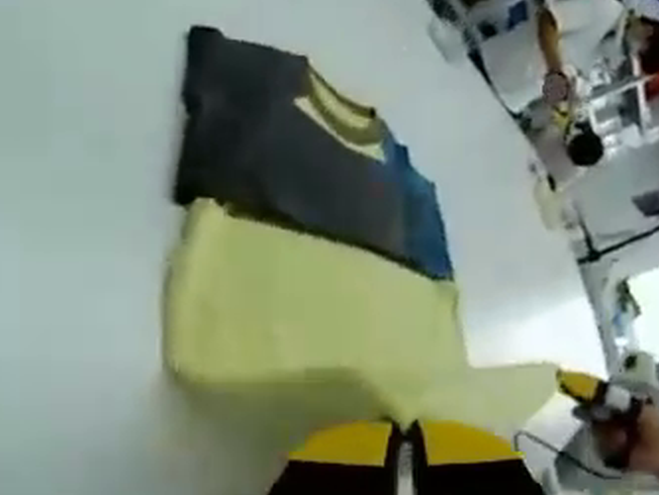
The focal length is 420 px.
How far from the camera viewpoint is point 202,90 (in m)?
0.273

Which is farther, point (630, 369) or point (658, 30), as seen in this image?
point (658, 30)

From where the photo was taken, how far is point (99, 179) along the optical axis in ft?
0.652

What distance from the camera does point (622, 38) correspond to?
1.146m

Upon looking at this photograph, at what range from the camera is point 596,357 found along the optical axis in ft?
4.400

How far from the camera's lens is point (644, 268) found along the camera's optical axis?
4332 millimetres

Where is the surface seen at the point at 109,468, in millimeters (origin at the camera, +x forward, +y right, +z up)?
(152, -104, -98)

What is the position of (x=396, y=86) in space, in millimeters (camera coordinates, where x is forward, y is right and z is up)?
(590, 95, 241)

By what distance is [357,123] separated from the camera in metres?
0.436

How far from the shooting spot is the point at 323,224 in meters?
0.329

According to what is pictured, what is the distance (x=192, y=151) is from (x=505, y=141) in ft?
3.970

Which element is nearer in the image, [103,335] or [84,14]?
[103,335]

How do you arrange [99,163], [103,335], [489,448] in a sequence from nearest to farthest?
1. [489,448]
2. [103,335]
3. [99,163]

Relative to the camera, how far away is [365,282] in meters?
0.355

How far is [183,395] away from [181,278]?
6.2cm

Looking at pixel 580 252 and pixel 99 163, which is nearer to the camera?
pixel 99 163

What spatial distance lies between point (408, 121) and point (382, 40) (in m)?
0.161

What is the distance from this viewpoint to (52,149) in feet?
0.586

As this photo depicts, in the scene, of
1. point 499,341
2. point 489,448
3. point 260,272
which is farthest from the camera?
point 499,341

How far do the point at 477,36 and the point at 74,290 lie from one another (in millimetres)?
2770

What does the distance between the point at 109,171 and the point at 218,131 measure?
8.6cm

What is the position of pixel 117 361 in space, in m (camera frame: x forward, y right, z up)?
(0.178, -0.103, -0.054)

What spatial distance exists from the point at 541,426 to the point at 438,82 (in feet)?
2.277
